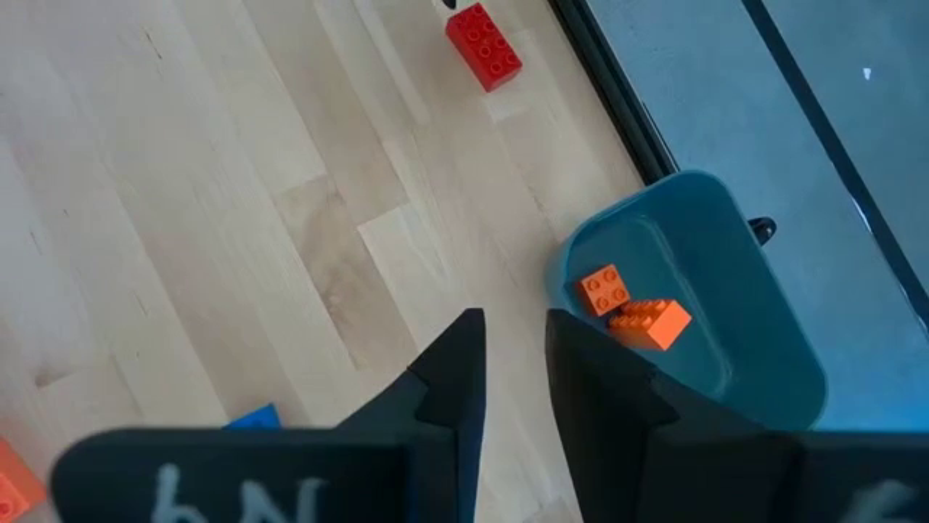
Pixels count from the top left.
For the fingers to point straight at the block at [472, 31], how much horizontal and vertical travel is needed?
A. left: 0 cm and down: 10 cm B. left: 0 cm and up: 10 cm

B. left: 0 cm and up: 10 cm

